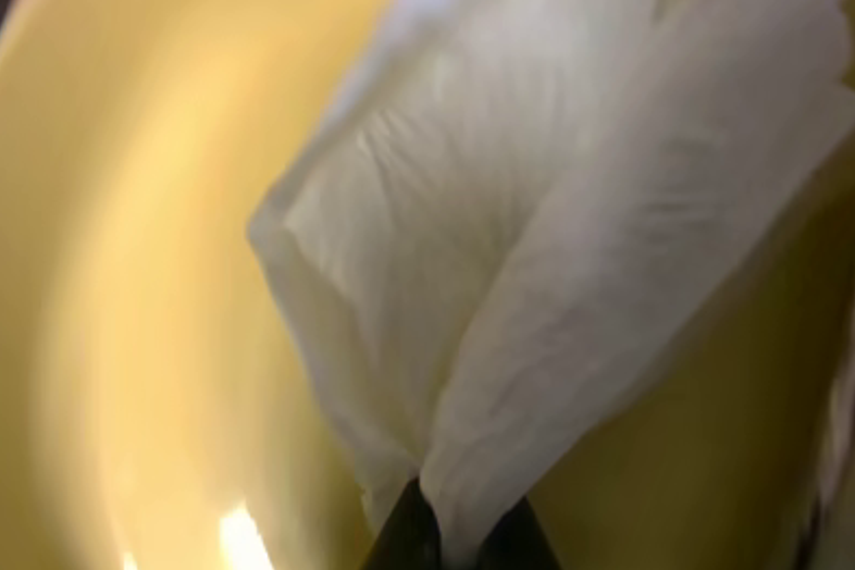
Seen from the wrist camera, the yellow plate at [133, 534] is offset from the fingertips by 46 mm to the left.
